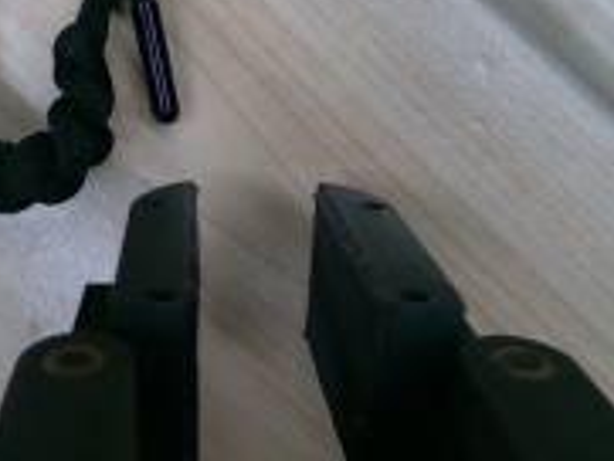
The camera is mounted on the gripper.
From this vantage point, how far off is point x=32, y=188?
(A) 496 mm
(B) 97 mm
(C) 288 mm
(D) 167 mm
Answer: (B)
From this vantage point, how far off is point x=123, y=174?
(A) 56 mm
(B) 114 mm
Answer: (B)
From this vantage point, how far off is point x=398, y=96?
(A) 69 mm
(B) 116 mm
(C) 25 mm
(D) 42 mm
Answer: (B)
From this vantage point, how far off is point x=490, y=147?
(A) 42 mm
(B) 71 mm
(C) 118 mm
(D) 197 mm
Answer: (C)
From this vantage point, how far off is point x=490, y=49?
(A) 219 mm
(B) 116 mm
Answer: (B)
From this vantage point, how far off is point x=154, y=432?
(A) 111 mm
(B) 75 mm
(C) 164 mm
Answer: (B)
